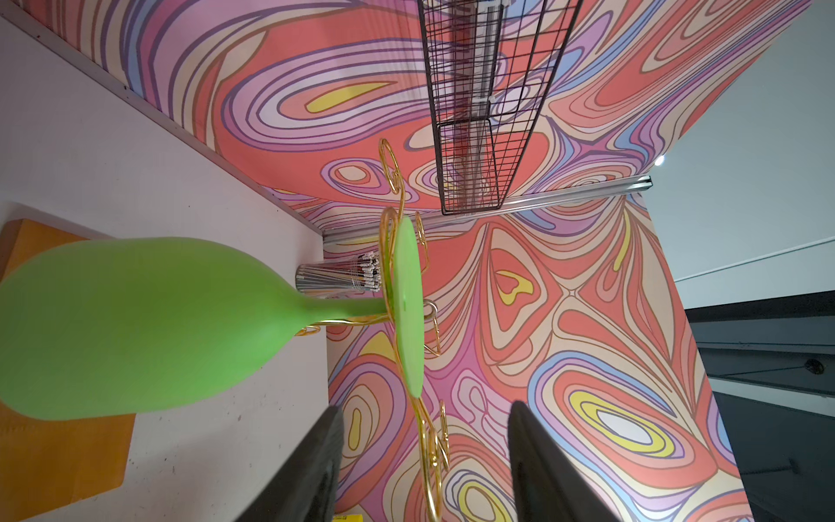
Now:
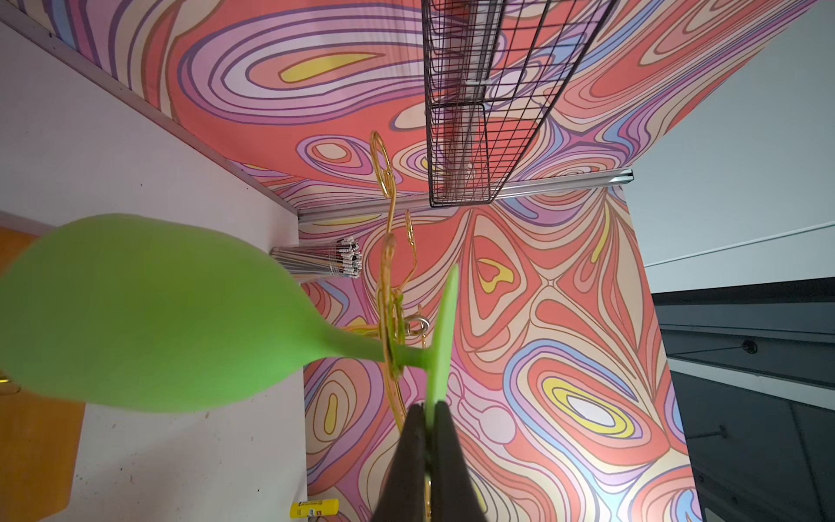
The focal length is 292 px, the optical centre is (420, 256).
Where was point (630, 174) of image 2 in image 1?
[649, 180]
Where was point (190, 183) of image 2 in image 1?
[229, 205]
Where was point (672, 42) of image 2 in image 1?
[672, 48]
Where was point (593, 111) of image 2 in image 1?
[601, 120]
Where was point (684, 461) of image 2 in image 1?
[736, 485]
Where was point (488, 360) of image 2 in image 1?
[511, 374]
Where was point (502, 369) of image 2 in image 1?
[525, 383]
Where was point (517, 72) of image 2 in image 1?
[517, 89]
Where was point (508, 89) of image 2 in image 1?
[512, 105]
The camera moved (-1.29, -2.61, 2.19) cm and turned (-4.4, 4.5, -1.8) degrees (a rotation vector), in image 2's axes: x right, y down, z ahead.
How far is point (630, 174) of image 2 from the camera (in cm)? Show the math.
In image 1: (649, 180)
Lens distortion: small
Corrected for the turn = (649, 180) rotated by (4.4, -4.5, 1.8) degrees = (621, 167)
Parallax in x = 621 - 630 = -9 px, too small to triangulate
Estimated depth ≈ 82.0 cm
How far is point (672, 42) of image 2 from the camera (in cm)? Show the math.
In image 1: (672, 48)
Lens distortion: small, but non-square pixels can throw off triangulation
Estimated depth ≈ 44.8 cm
